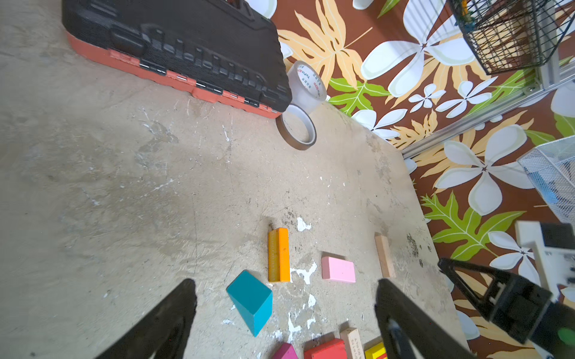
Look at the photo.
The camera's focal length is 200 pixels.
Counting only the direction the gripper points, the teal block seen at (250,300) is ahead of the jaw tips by 0.072 meters.
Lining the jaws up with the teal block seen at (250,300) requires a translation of 0.035 meters to the left and 0.112 meters down.
